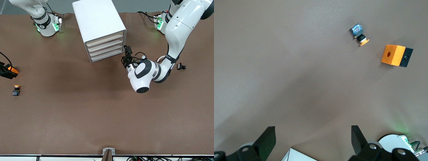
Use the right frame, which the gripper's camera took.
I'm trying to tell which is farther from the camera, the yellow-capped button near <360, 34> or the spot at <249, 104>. It's the spot at <249, 104>.
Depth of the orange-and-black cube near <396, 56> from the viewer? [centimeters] 46.8 cm, roughly.
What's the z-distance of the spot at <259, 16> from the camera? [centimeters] It's roughly 46.5 cm from the lens.
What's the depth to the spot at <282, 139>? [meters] That's 0.627 m.
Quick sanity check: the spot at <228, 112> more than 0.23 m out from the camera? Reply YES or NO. YES.
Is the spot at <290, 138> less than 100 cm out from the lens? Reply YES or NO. YES.
